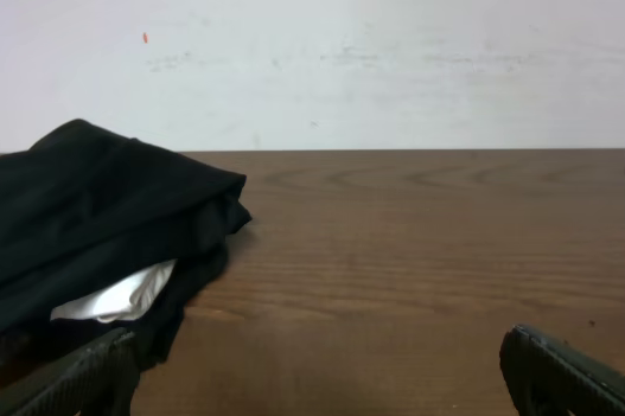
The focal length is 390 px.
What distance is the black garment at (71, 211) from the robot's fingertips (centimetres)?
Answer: 25.4cm.
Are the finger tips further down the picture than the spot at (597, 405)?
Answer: No.
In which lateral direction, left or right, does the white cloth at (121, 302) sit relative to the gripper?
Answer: Left.
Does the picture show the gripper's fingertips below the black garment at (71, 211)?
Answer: Yes.
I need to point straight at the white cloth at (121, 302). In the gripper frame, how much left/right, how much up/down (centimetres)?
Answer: Left by 12.7cm; down by 8.7cm.
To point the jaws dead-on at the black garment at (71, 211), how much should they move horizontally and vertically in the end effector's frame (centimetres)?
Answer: Left by 17.9cm; down by 4.8cm.
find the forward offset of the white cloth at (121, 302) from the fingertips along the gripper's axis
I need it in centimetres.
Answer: 12.1cm.
